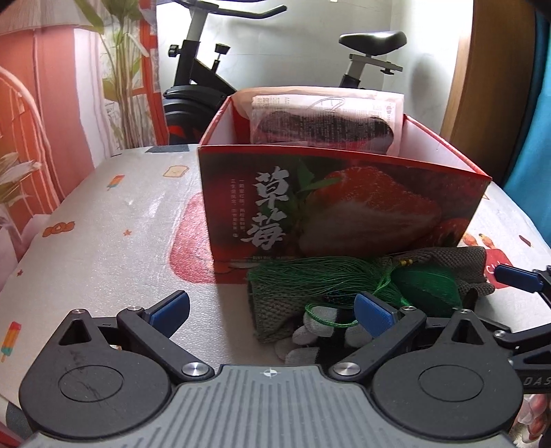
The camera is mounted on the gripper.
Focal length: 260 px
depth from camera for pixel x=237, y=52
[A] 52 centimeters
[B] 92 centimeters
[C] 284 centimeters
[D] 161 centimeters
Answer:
[B]
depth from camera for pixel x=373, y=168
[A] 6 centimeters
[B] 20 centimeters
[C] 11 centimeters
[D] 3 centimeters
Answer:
[B]
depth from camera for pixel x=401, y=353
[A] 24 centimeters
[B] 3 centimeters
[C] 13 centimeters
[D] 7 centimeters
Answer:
[D]
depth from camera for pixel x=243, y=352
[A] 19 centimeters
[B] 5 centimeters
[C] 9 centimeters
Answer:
[A]
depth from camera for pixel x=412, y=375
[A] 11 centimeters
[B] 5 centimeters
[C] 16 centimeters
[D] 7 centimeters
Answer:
[B]
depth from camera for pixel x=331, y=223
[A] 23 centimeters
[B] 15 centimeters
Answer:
[A]
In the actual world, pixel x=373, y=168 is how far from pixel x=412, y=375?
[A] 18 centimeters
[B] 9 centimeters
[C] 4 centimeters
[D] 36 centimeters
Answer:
[A]
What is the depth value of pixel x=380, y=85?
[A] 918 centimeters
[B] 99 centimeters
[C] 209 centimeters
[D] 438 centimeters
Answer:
[B]
